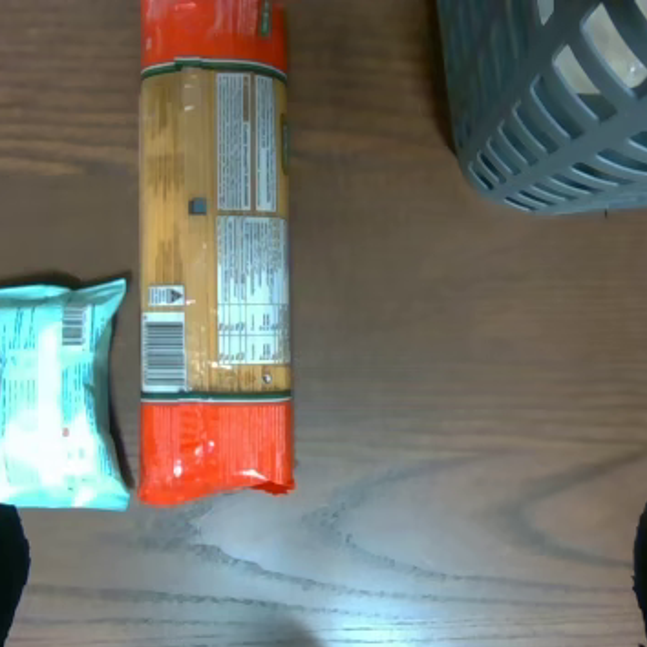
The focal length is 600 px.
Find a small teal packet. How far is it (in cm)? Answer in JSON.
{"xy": [52, 466], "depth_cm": 31.9}
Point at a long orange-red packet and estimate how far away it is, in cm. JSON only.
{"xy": [214, 130], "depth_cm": 31.8}
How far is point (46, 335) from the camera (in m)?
0.317
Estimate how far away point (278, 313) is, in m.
0.327
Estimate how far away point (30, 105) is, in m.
0.352
